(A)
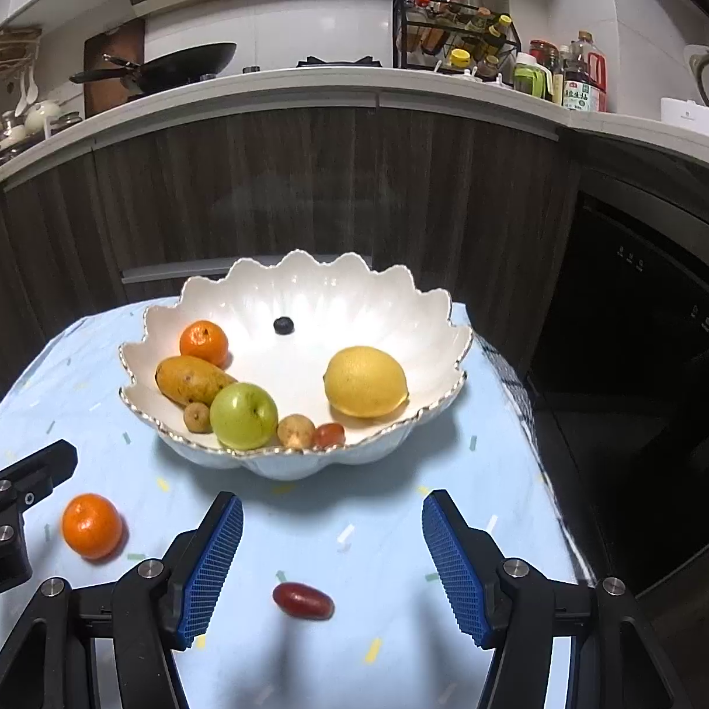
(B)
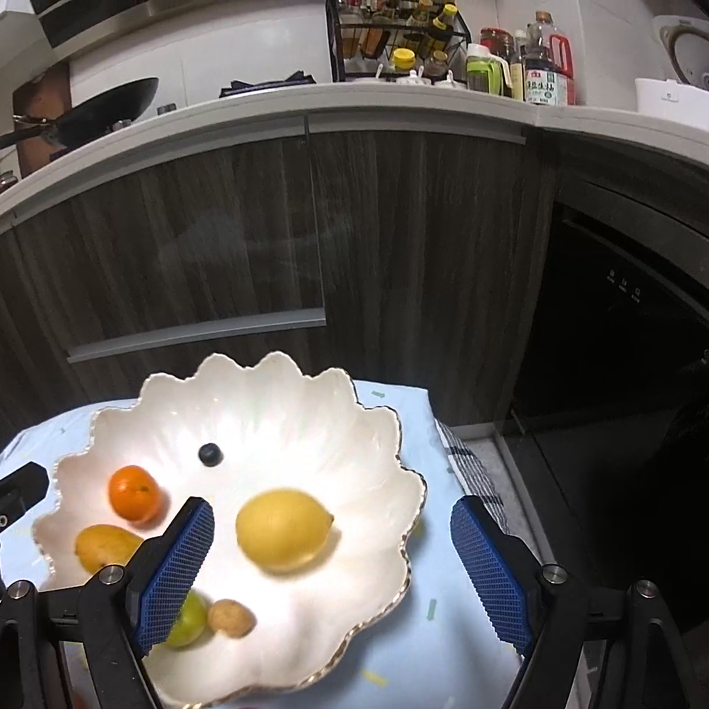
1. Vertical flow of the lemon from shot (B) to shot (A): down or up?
up
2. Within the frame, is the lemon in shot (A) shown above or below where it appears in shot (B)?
above
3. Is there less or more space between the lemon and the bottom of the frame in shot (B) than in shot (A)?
less
